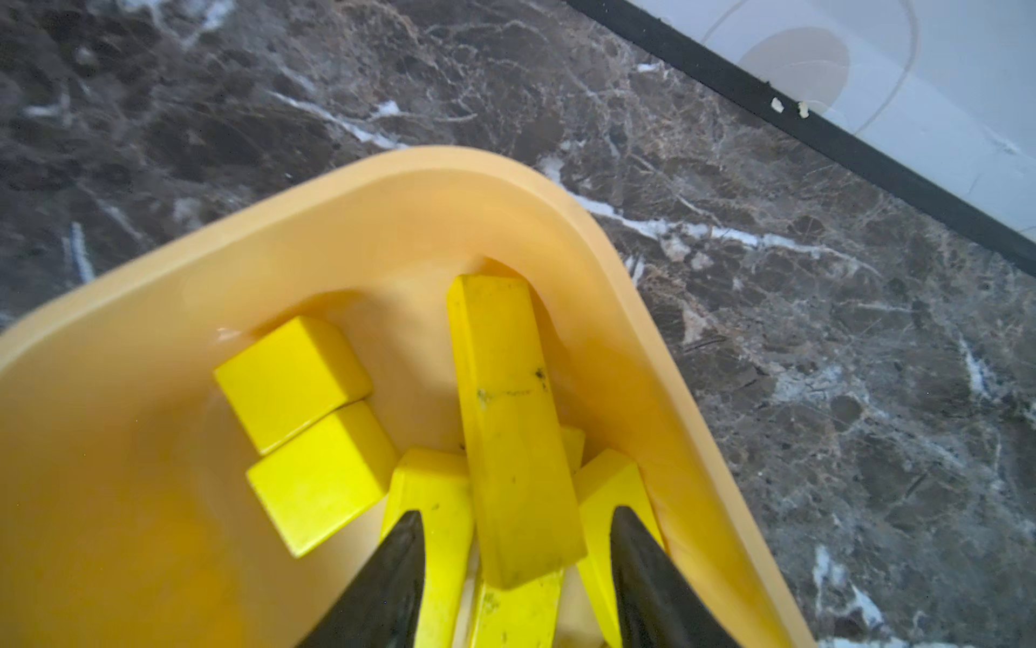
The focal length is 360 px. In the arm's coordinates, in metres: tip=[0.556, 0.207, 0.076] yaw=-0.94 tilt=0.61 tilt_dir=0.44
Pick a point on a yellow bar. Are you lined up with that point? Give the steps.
Yellow bar: pixel (513, 419)
Where the gripper would land if lowered straight down: (514, 517)
Error right in the picture ~ 0.002 m
Error up in the picture ~ 0.023 m
Picture right, in the arm's axes = (cos(yaw), sin(yaw)) = (cos(-0.94), sin(-0.94)) = (0.590, -0.808)
Picture up, in the arm's axes = (-sin(yaw), cos(yaw)) = (0.808, 0.590)
Move = error right * picture right + error up * picture up = 0.002 * (0.590, -0.808) + 0.023 * (0.808, 0.590) = (0.020, 0.012) m
New position = tip + move = (0.556, 0.207) + (0.020, 0.012) = (0.576, 0.219) m
Length of the move = sqrt(0.020**2 + 0.012**2) = 0.023 m
Lined up (within 0.02 m)? 0.023 >= 0.02, so no
